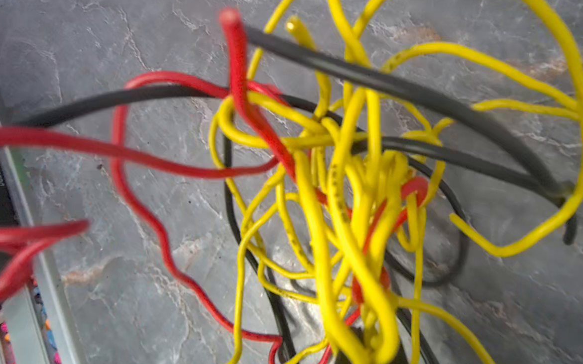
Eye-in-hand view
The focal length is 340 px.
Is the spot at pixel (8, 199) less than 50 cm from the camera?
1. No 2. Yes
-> 2
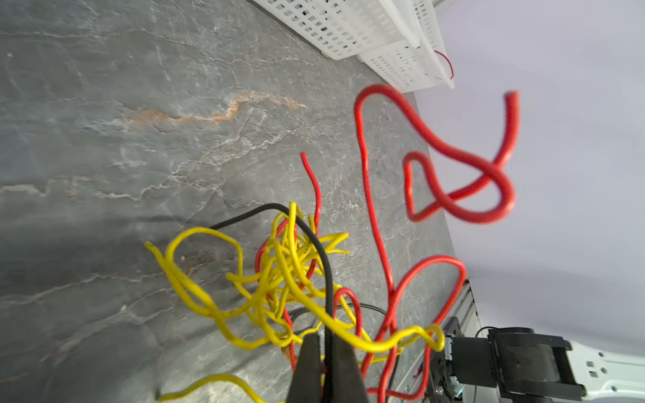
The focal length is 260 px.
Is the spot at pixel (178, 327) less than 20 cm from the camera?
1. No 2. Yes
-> 2
